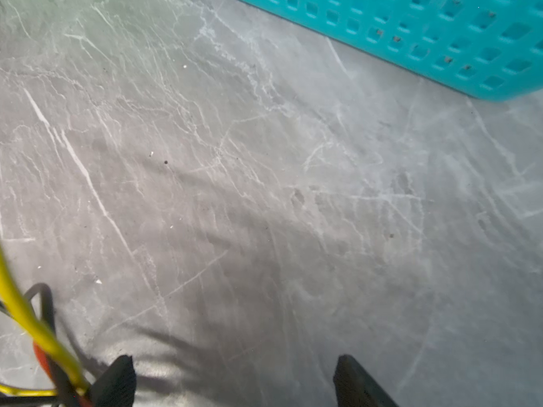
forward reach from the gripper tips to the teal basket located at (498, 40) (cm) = 5.3
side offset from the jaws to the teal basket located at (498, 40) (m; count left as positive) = -0.093
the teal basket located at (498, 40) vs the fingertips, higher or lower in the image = higher
